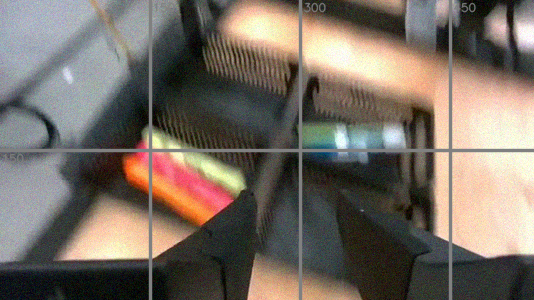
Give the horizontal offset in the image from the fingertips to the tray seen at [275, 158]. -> 5mm left
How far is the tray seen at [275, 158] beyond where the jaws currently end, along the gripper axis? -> around 141mm
